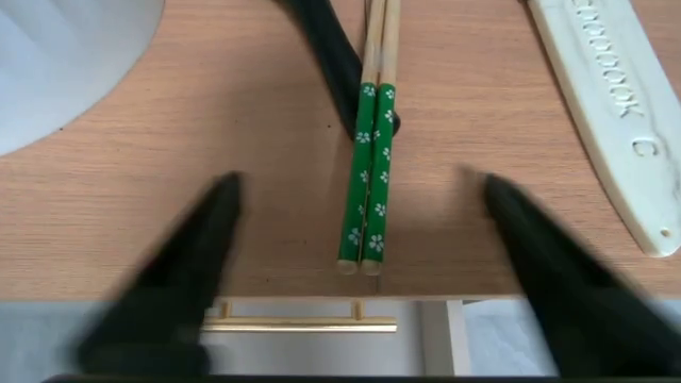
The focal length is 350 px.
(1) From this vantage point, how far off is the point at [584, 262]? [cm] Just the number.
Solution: 8.8
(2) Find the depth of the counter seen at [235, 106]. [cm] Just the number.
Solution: 16.3
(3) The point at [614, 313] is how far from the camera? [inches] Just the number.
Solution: 2.9
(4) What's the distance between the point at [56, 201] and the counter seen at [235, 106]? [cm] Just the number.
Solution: 8.4
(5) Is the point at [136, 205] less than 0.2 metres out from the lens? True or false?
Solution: true
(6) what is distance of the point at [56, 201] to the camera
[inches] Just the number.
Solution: 5.6
